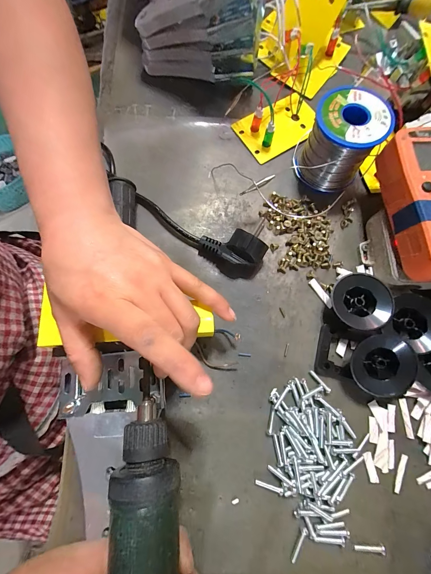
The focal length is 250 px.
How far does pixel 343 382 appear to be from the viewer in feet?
0.719

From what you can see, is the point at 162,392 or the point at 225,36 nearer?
the point at 162,392

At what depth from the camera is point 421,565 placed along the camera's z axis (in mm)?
187

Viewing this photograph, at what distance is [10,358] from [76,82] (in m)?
0.219

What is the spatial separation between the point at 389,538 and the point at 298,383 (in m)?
0.129

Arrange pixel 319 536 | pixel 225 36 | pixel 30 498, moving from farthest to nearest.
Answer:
pixel 30 498 > pixel 225 36 > pixel 319 536

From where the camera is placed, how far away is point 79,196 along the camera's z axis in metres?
0.171

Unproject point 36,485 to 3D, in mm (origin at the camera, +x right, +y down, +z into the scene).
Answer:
(-206, 231, 291)

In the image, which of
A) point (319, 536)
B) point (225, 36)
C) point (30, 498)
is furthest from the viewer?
point (30, 498)

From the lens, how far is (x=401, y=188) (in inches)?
8.03

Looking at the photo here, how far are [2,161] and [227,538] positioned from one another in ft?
4.678

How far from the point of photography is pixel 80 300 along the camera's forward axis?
144 millimetres

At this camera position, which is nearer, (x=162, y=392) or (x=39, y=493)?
(x=162, y=392)

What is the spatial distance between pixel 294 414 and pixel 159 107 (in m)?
0.346

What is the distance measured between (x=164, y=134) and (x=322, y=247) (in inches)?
8.27

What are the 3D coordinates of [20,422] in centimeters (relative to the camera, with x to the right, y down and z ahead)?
(-18.6, 13.0, 24.0)

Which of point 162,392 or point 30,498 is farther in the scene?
point 30,498

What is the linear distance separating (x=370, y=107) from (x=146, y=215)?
0.225 metres

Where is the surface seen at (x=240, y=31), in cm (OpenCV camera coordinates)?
(2.4, -24.1, 23.7)

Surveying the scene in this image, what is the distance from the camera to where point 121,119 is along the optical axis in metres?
0.281

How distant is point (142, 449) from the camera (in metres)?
0.153

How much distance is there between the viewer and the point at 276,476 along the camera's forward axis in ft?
0.643

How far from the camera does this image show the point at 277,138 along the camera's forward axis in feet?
0.926
